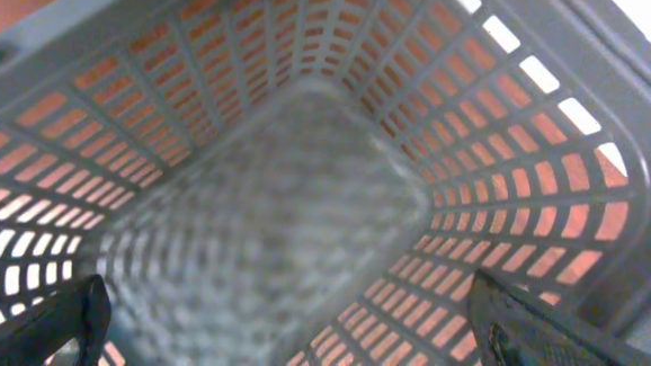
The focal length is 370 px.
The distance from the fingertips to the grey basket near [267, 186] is 32.0 cm.
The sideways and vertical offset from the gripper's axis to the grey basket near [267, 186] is 2.8 cm to the left and 13.2 cm down.
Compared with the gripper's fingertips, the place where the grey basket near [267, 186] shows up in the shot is higher.
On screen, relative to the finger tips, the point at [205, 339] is lower.
